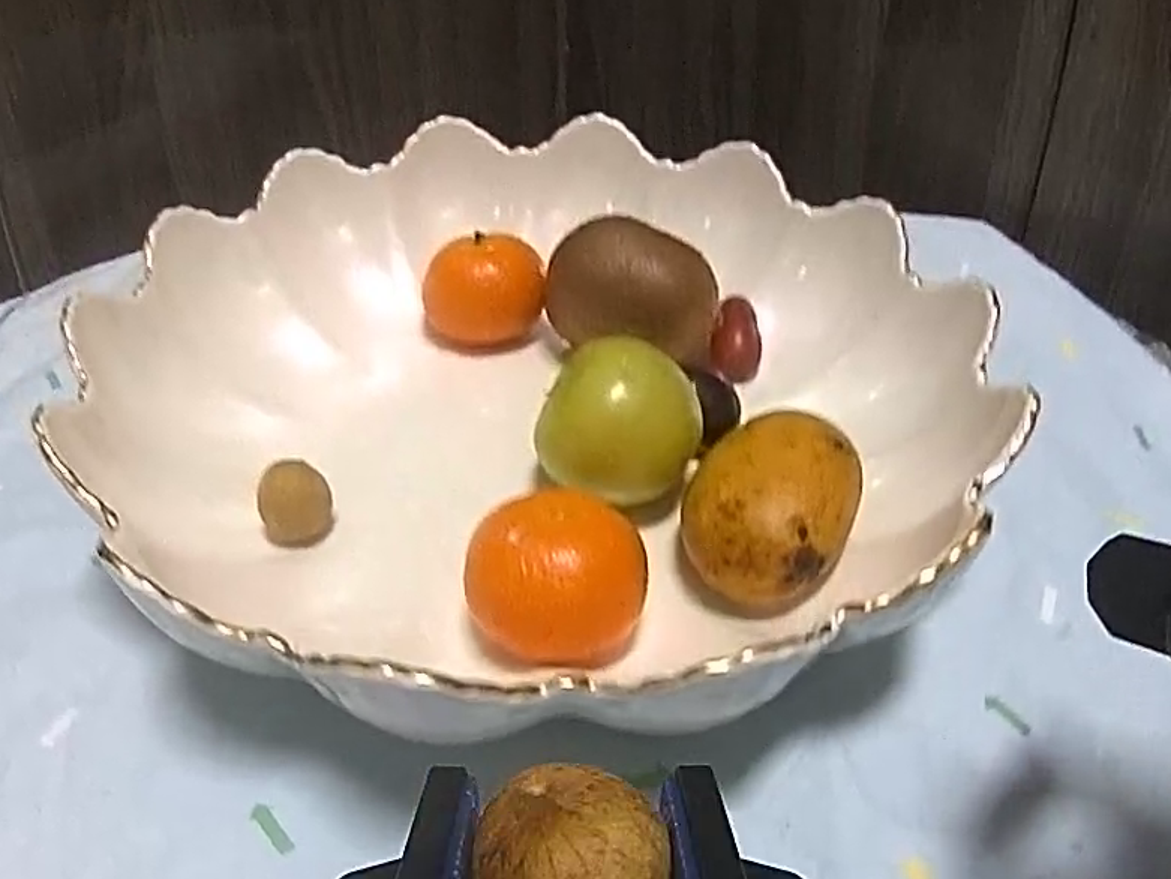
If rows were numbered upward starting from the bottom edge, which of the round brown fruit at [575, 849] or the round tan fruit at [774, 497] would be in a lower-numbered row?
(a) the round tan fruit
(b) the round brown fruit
(b)
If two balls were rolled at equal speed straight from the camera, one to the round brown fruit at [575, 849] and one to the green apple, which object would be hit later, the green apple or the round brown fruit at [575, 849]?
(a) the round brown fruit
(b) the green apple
(b)
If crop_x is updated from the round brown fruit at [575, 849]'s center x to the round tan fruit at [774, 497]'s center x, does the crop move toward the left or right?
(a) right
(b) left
(a)
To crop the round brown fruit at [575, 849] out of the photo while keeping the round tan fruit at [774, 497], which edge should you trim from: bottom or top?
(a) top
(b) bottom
(b)
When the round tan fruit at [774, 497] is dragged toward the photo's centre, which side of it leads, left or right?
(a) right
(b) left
(b)
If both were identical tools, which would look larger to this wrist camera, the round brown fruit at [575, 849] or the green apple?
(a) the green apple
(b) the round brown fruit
(b)
